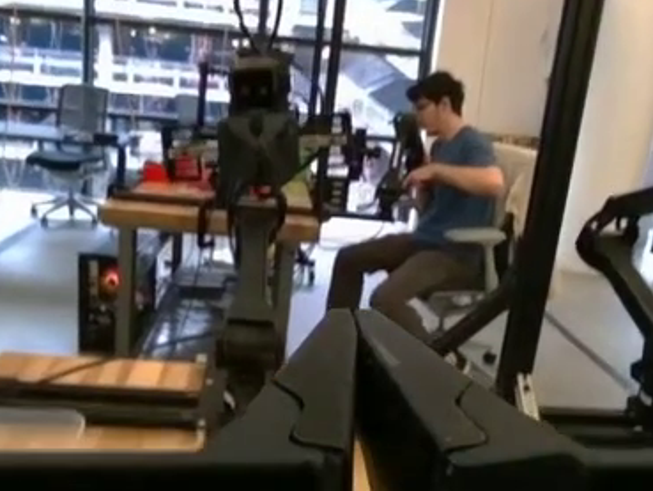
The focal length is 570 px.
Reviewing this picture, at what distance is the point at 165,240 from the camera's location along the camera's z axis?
3054 millimetres

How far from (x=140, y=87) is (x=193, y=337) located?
2844mm

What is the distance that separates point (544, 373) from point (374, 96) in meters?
2.671

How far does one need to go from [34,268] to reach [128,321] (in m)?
1.867

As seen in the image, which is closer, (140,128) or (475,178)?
(475,178)

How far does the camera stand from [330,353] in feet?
0.275

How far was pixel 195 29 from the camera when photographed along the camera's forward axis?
177.85 inches

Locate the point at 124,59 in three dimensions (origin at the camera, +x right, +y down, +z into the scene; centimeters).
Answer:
(-163.1, -150.0, 452.5)

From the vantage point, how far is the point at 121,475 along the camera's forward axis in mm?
35

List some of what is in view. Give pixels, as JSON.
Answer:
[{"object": "table", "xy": [289, 231]}]

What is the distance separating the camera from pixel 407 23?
4593 millimetres

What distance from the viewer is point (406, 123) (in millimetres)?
2396

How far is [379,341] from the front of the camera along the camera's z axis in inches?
3.52

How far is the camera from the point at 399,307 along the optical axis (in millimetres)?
2317

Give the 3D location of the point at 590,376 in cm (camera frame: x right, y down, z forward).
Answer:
(130.9, 65.1, 289.8)

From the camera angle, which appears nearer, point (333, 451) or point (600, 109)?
point (333, 451)

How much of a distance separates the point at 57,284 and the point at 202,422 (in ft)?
9.877

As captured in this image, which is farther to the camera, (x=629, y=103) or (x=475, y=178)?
(x=629, y=103)
